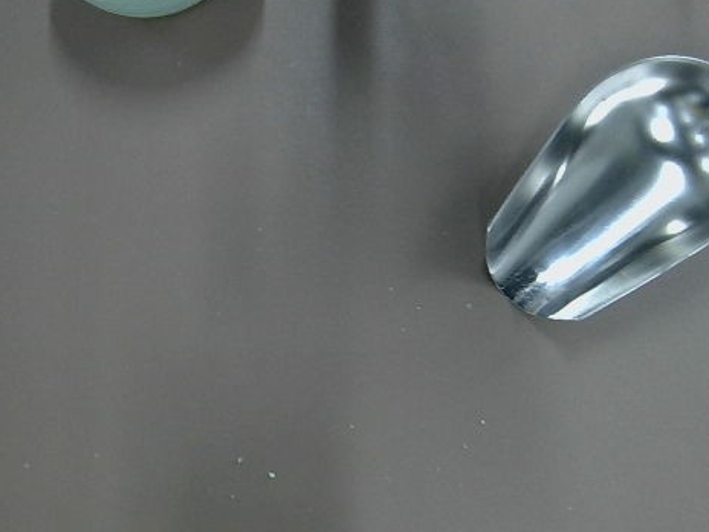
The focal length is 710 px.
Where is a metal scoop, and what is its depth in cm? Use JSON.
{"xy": [654, 165], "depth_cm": 36.5}
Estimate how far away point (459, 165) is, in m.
0.40
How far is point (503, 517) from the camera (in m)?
0.37
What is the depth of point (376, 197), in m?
0.40
